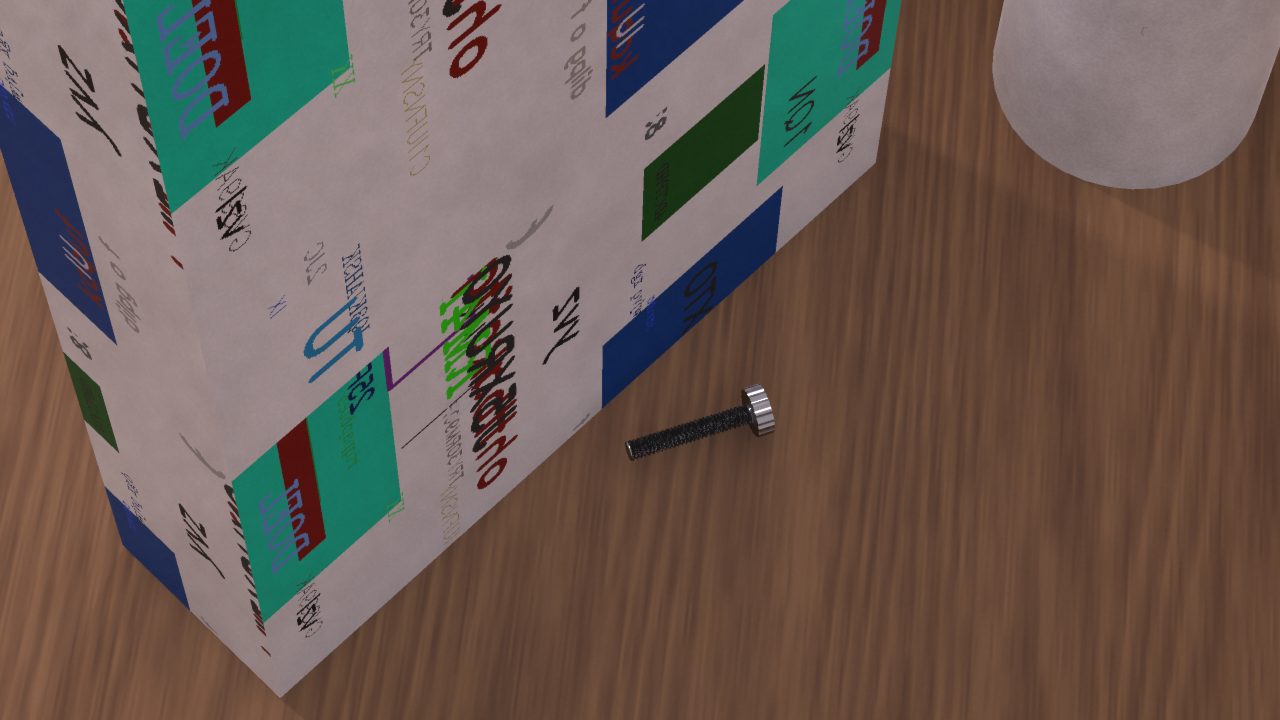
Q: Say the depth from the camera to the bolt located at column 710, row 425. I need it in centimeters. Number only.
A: 74
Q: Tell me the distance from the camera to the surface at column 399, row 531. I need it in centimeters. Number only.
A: 70
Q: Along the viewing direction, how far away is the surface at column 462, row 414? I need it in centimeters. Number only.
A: 68
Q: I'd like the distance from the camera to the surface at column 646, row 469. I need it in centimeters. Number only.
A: 74
